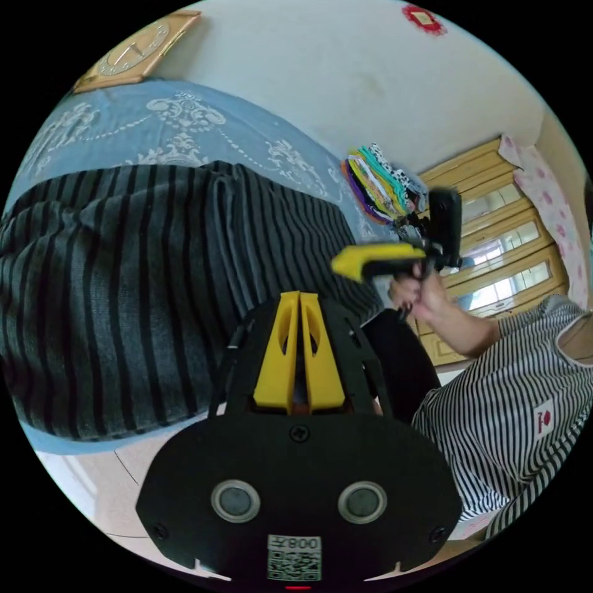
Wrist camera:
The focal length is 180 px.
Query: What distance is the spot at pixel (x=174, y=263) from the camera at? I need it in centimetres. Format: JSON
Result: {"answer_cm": 19.2}
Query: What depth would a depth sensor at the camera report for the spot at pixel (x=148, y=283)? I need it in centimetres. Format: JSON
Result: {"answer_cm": 15.3}
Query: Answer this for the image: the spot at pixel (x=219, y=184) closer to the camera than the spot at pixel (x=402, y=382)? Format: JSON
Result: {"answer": true}
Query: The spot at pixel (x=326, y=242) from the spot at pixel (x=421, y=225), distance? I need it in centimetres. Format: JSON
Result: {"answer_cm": 115.9}
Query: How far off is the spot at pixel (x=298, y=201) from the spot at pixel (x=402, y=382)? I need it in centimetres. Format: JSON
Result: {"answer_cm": 64.3}
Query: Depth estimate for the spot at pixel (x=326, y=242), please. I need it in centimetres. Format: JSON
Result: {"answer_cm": 43.4}
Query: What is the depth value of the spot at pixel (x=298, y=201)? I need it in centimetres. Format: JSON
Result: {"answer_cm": 41.5}
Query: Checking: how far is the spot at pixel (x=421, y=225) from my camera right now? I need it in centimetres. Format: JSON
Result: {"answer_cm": 107.5}
